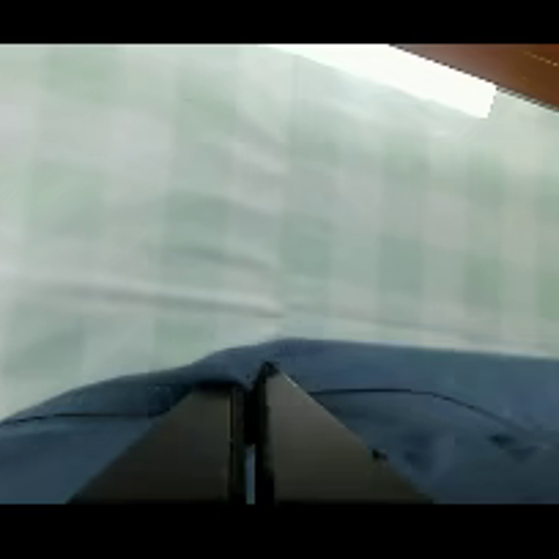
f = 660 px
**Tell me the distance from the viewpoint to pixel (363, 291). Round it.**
0.45 metres

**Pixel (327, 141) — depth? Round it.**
0.45 metres

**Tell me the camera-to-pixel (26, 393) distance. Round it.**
0.34 metres

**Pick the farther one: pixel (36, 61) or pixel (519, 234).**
pixel (519, 234)

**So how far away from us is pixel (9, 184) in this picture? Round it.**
0.35 metres

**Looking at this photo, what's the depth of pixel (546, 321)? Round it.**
0.53 metres

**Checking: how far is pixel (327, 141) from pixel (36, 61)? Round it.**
0.19 metres

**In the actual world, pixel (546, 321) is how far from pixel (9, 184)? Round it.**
0.41 metres

